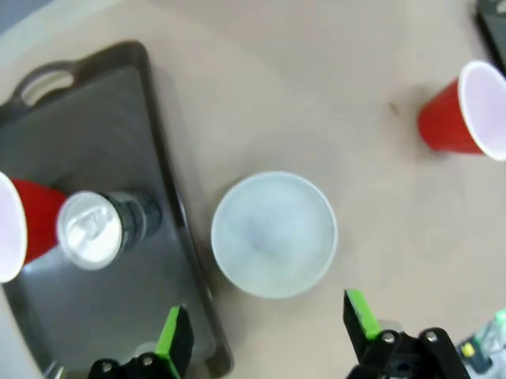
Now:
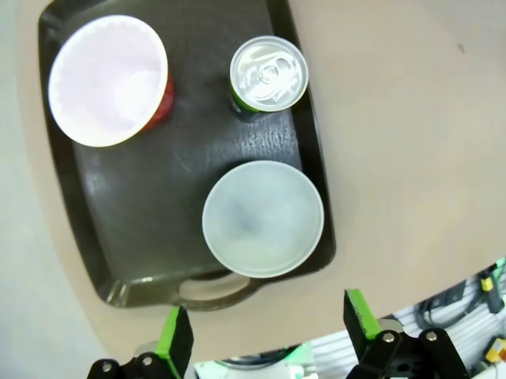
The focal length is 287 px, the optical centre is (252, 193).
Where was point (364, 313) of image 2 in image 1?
on the gripper
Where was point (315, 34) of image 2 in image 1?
[199, 137]
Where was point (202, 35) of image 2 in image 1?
[92, 155]
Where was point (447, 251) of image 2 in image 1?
hidden
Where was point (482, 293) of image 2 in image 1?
[464, 355]
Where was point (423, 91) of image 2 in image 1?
[337, 178]
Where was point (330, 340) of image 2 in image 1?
out of view
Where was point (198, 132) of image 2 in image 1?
hidden
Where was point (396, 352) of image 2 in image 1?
on the gripper
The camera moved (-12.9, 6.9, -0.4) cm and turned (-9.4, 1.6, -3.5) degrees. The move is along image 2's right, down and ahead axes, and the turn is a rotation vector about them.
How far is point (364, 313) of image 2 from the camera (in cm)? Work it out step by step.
Same point in image 1: it moves with the camera, so can't triangulate
Depth ≈ 10.5 cm
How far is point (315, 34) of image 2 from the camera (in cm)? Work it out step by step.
Same point in image 1: (199, 137)
Lens distortion: too large to triangulate
Depth ≈ 28.0 cm
